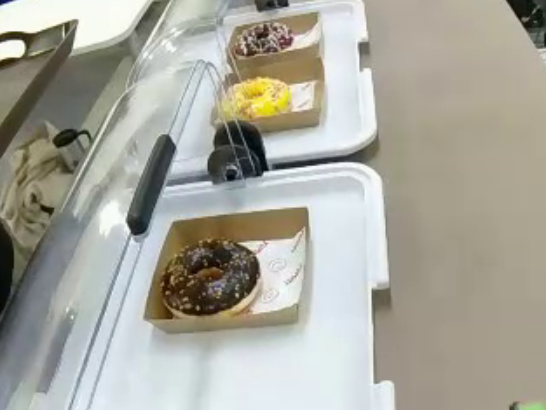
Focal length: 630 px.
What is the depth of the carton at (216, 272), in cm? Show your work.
Real size ≈ 14.6 cm
Edges: (152, 278), (309, 264)
Size in pixels = √((309 - 152)² + (278 - 264)²) = 158 px
Depth = focal length × real size / size in pixels = 630 × 14.6 / 158 = 58.2 cm
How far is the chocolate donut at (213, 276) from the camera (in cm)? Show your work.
Real size ≈ 9.1 cm
Edges: (161, 278), (259, 278)
Size in pixels = 259 - 161 = 98 px
Depth = focal length × real size / size in pixels = 630 × 9.1 / 98 = 58.5 cm
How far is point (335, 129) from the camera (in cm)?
74.2
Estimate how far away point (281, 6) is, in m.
1.008
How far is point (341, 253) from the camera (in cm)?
58.9
